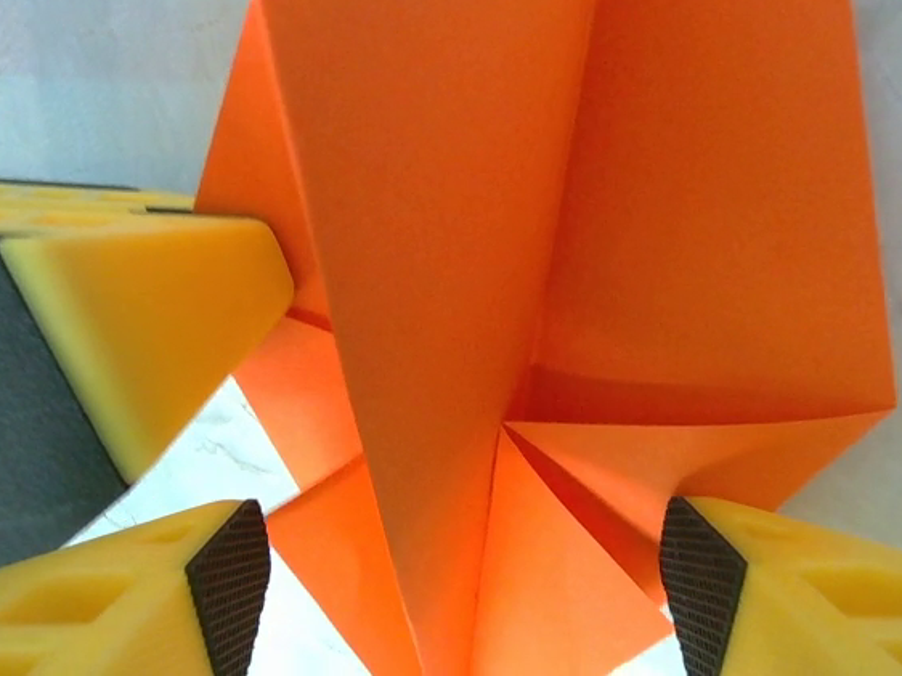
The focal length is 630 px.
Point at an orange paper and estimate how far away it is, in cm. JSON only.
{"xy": [551, 145], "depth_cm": 9.0}
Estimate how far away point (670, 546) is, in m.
0.090
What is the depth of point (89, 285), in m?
0.077
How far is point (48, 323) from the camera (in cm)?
7.5
